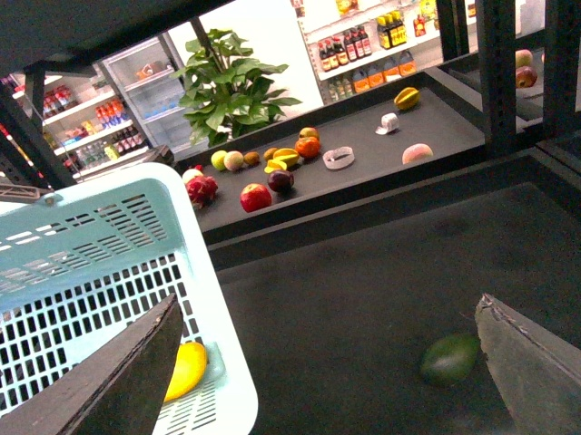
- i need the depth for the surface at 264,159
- 136.7 centimeters
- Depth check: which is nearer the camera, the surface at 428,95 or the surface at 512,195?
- the surface at 512,195
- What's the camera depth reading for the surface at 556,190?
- 67.9 centimeters
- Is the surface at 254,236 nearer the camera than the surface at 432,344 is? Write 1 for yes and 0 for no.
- 0
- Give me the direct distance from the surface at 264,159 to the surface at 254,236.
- 56.4 centimeters
